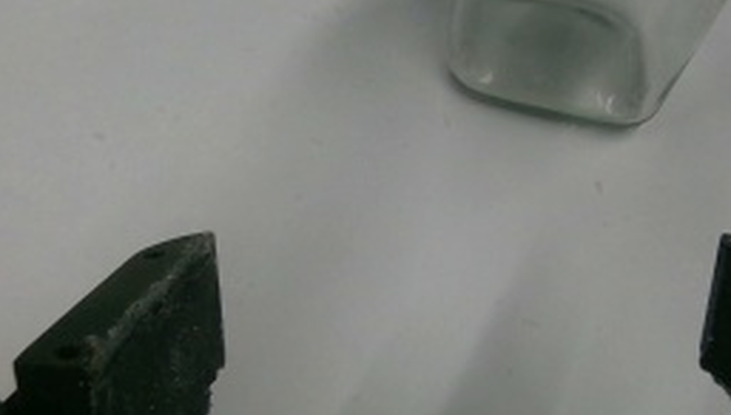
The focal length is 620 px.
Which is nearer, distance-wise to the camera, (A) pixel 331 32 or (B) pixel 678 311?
(B) pixel 678 311

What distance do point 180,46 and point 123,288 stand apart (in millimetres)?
152

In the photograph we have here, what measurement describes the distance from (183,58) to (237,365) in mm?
111

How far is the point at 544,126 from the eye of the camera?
0.20 m

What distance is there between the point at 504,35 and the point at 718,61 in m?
0.10

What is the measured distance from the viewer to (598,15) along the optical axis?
16.5 cm

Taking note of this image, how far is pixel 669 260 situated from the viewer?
17.2cm

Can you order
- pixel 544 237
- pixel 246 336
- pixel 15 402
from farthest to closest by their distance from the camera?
1. pixel 544 237
2. pixel 246 336
3. pixel 15 402

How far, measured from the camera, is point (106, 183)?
18.0 cm

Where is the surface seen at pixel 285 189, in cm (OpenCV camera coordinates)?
(-2.2, -0.5, 18.0)

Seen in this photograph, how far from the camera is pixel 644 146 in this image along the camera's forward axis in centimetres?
19.7

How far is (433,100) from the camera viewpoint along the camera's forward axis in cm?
20.2

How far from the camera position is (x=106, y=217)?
0.17 metres

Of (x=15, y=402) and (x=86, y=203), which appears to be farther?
(x=86, y=203)

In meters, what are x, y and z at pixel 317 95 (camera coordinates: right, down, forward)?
(-0.015, -0.036, 0.203)

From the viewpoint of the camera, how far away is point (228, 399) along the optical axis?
0.474ft

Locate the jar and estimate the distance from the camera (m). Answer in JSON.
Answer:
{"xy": [581, 7], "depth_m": 0.165}

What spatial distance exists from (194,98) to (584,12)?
0.12 meters
